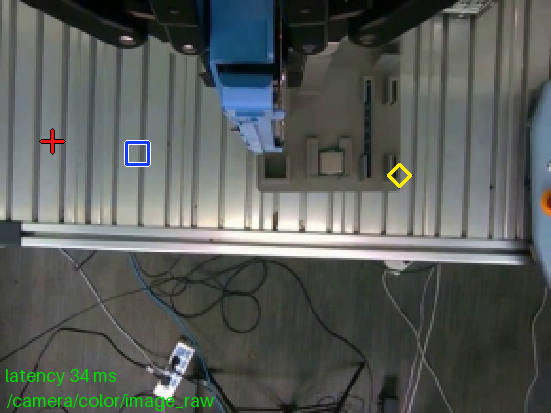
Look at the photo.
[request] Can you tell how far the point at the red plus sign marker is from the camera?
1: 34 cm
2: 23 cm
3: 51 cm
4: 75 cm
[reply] 3
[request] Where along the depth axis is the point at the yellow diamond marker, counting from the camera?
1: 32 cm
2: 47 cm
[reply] 2
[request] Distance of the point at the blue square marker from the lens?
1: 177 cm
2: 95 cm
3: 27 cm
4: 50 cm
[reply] 4
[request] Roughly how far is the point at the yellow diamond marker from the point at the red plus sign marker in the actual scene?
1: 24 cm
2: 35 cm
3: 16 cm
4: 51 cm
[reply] 4
